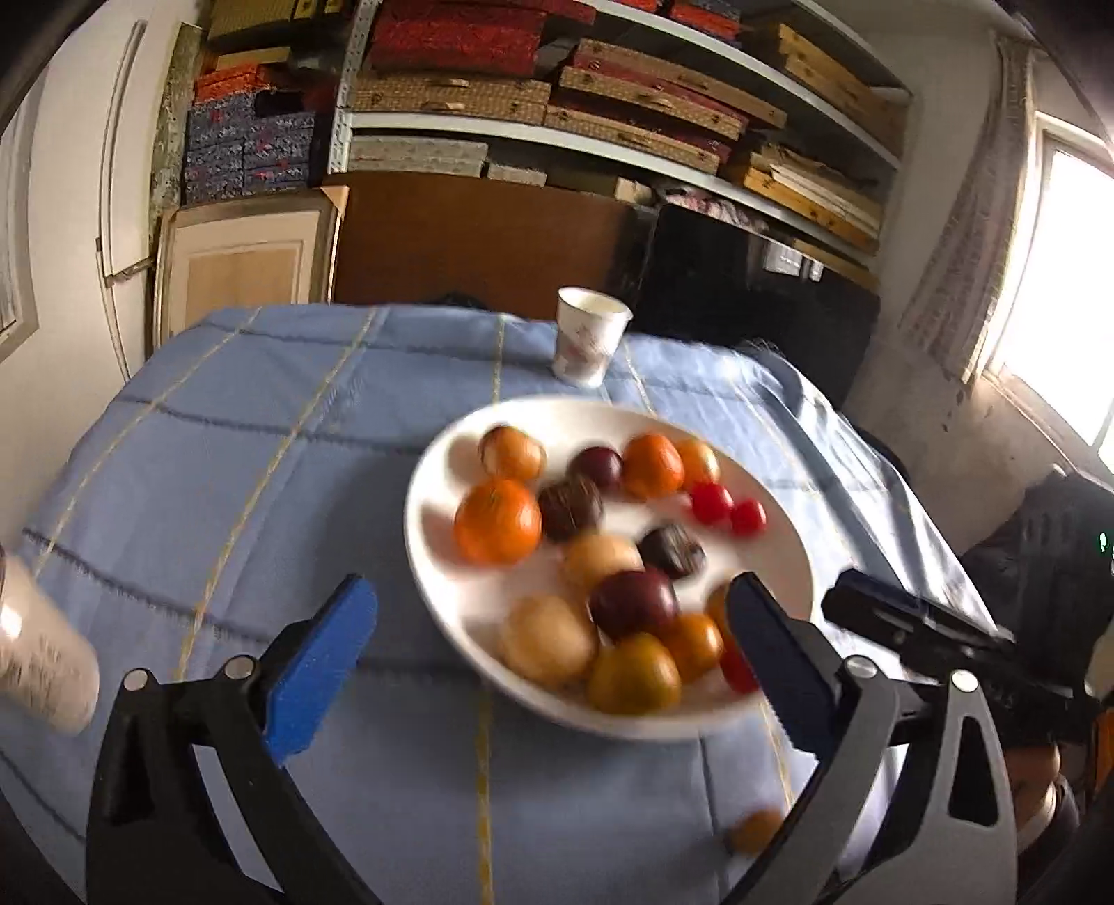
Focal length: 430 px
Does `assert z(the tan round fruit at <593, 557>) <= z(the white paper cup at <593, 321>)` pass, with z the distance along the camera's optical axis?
yes
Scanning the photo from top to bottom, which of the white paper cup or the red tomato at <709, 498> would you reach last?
the red tomato
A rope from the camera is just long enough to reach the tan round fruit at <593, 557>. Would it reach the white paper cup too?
no
